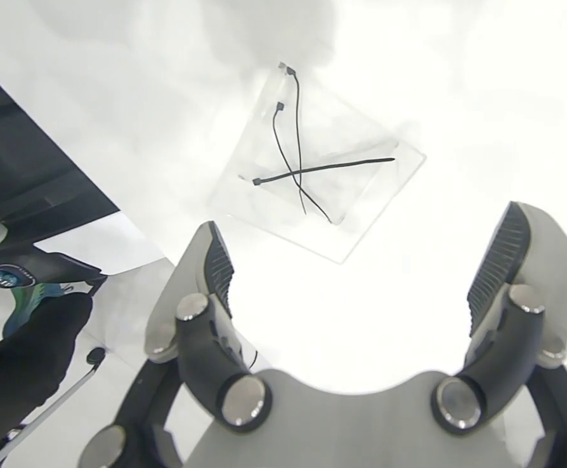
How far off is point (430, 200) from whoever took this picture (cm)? 19.8 centimeters
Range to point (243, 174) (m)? 0.210 meters
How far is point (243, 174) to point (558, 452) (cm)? 20.0 centimeters
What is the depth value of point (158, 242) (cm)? 25.7 centimeters
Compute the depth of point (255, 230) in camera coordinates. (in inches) 9.4 inches
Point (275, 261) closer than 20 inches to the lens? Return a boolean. True
